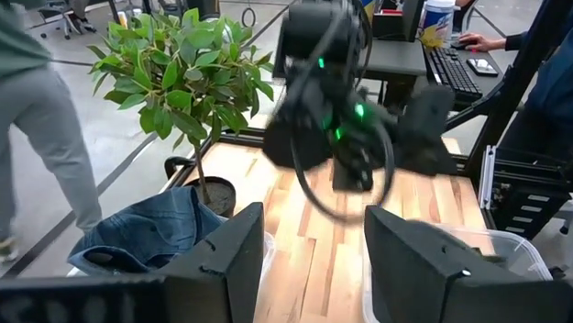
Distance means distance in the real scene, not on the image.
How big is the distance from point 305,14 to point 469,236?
426mm

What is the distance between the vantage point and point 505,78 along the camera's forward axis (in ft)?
2.026

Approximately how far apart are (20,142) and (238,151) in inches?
97.61

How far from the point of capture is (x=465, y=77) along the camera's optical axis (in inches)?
39.92

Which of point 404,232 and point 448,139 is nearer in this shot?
point 404,232

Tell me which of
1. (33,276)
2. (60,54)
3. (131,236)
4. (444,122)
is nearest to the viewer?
(444,122)

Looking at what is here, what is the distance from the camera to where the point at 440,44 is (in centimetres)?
123.1

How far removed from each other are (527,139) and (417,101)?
80.3 centimetres

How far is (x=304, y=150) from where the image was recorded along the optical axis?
26.8cm

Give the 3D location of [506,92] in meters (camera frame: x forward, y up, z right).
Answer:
(0.624, 0.149, 0.472)

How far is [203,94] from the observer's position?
1.322 feet

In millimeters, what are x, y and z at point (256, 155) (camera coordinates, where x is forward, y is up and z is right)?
(847, 17, -86)

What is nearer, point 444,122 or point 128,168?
point 444,122

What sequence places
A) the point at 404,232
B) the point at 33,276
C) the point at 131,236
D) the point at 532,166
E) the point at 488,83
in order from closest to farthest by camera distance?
the point at 404,232 → the point at 131,236 → the point at 532,166 → the point at 488,83 → the point at 33,276

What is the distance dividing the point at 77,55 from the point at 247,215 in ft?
15.385

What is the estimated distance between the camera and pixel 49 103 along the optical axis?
3.859 feet

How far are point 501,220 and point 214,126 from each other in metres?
0.844

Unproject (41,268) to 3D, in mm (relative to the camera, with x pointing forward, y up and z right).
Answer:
(1514, -546, -1251)

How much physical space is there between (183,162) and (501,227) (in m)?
0.909

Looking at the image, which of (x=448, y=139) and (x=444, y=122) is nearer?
(x=444, y=122)

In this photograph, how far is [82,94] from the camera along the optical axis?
116.27 inches

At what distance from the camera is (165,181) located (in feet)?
6.513

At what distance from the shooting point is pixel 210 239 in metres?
0.075
